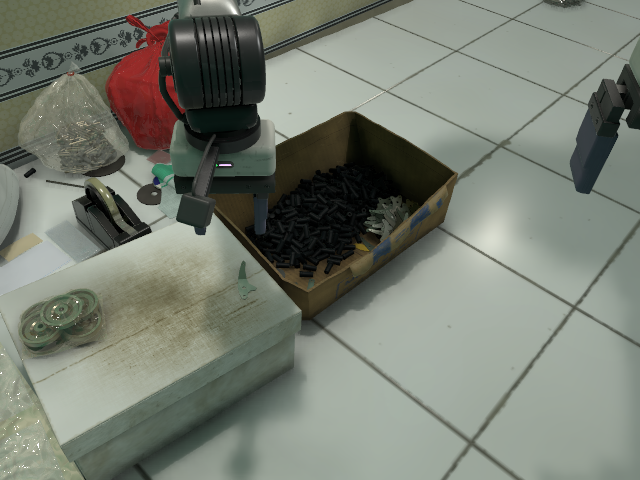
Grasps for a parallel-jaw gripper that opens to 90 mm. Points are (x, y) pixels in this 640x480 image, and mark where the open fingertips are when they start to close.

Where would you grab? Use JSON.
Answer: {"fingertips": [[46, 298], [59, 357]]}

